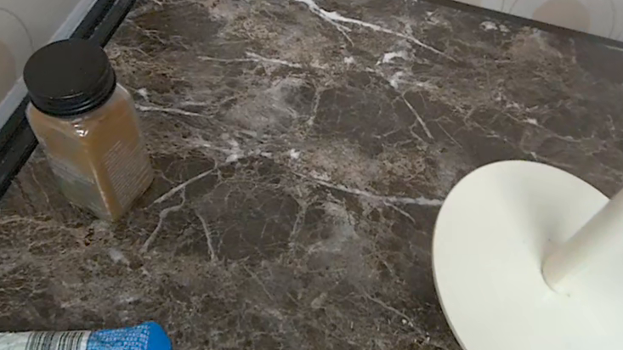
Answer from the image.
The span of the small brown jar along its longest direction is 4 inches.
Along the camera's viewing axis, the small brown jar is 12 inches out.
